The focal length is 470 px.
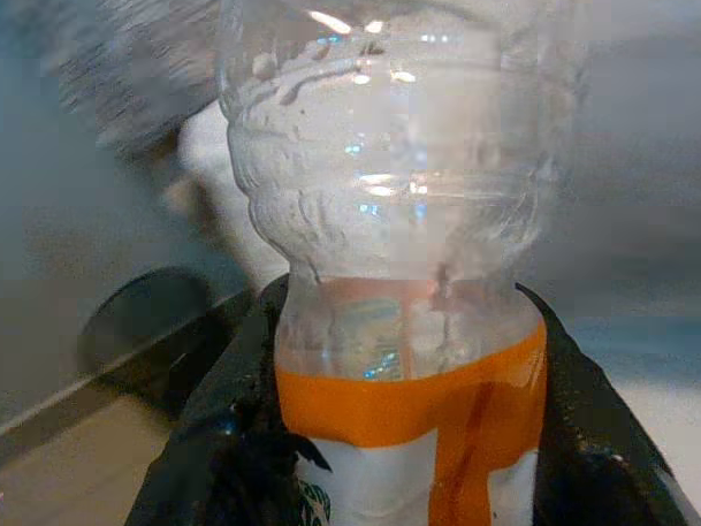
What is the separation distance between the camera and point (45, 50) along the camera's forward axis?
0.51 metres

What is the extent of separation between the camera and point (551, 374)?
0.212 ft

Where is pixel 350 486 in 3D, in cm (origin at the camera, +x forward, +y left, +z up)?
(5.8, 0.0, -2.8)

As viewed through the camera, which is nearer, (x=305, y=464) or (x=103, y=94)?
(x=305, y=464)

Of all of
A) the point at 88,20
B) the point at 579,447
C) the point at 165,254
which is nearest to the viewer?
the point at 579,447

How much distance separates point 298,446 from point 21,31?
63.5 centimetres

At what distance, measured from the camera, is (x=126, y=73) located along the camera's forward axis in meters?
0.53

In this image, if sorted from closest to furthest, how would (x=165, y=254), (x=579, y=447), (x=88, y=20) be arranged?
(x=579, y=447), (x=88, y=20), (x=165, y=254)

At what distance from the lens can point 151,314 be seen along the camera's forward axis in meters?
0.93

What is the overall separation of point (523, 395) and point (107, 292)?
3.117 feet

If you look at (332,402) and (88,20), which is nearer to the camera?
(332,402)

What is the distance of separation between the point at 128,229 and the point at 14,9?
0.41 m

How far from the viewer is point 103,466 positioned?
2.972 ft

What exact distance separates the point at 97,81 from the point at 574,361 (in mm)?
602

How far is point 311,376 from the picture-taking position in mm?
62

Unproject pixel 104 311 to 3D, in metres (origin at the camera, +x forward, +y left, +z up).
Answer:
(0.883, 0.468, -0.092)

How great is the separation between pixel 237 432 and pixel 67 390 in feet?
3.53

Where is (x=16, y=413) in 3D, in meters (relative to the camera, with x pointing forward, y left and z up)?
(0.923, 0.660, -0.298)

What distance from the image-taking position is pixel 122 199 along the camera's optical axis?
2.681ft

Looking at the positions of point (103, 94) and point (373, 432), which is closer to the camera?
point (373, 432)

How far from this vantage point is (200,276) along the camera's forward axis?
3.080 feet

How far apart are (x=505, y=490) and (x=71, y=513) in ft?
3.46

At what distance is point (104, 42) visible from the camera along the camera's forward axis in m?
0.52
